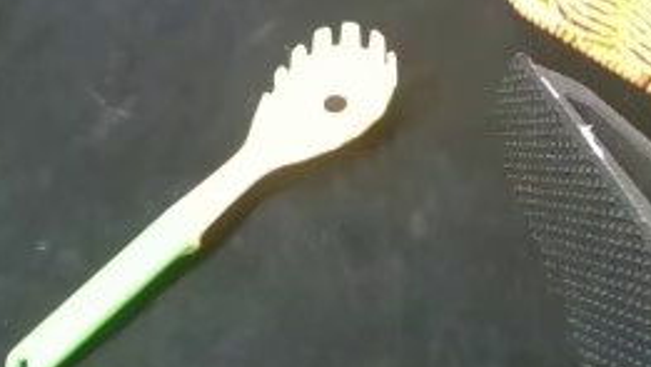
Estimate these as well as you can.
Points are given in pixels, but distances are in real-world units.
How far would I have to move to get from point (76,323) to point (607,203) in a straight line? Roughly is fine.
8 inches
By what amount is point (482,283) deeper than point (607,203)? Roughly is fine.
7 inches
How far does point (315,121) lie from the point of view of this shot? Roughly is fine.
12 inches
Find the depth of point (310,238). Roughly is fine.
11 inches
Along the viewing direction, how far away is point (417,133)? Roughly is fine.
12 inches
